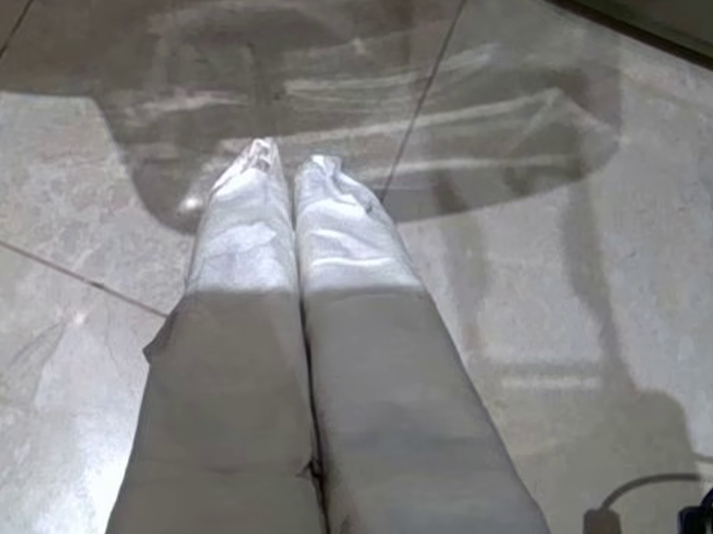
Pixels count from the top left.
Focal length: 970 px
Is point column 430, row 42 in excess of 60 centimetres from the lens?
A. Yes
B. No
A
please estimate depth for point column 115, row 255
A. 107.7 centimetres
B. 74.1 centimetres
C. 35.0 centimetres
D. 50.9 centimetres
B
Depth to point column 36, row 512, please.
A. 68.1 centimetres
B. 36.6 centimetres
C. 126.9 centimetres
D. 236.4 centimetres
A
